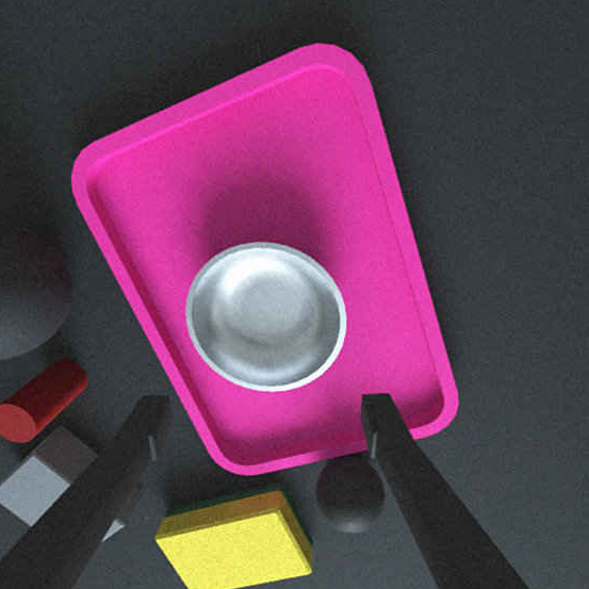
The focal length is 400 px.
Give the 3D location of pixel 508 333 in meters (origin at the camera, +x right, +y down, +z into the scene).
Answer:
(0.121, 0.022, 0.226)

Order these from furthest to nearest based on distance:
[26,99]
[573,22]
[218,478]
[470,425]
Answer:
[218,478] → [470,425] → [26,99] → [573,22]

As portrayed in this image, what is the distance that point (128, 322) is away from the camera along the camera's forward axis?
0.247 m

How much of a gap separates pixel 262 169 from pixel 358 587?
0.314 meters

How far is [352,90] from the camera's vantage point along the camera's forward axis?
0.185 metres

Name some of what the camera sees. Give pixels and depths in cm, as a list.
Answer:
- cylinder (39,401): 22.5 cm
- bowl (265,316): 22.9 cm
- tray (294,192): 20.7 cm
- ball (349,494): 23.0 cm
- block (52,478): 25.8 cm
- sponge (236,540): 26.9 cm

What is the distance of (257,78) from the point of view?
181 mm

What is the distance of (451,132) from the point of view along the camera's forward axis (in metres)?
0.194

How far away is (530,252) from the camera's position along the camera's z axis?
0.209 metres

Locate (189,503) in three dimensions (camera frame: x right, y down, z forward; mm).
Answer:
(-78, 154, 295)

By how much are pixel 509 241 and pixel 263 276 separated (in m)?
0.131

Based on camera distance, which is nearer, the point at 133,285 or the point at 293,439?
the point at 133,285

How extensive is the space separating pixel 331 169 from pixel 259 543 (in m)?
0.243

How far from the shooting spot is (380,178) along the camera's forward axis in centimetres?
19.1

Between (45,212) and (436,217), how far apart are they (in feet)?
0.710

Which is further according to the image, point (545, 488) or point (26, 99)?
point (545, 488)

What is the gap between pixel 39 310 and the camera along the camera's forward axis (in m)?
0.194

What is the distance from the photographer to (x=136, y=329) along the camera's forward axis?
0.813 ft
